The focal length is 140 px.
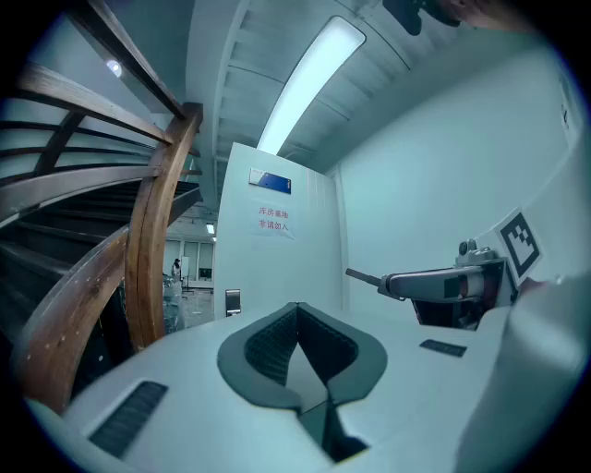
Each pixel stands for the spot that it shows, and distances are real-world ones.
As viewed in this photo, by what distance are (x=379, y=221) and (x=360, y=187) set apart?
0.313 metres

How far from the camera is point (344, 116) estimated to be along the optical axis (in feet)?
3.433

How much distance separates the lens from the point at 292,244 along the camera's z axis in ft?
2.824

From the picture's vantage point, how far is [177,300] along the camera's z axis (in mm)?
1040

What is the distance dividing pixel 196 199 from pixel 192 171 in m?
0.813

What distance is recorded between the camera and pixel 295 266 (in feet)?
2.780

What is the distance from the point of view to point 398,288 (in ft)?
0.438

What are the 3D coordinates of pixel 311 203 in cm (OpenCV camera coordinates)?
(11.4, -23.9, 99.9)

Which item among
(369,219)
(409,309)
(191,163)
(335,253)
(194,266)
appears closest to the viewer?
(409,309)

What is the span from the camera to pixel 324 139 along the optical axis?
134.2 centimetres

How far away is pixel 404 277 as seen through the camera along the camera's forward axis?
0.130m

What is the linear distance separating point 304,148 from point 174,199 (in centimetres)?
146.6

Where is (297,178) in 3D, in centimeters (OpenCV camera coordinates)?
(1.3, -42.0, 97.1)

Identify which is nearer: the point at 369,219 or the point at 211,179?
the point at 369,219

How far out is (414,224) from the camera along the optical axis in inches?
24.93

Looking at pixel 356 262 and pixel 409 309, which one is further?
pixel 356 262

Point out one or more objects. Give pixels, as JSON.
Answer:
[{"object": "strip light", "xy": [309, 82]}]

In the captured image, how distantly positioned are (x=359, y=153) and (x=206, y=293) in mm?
5767
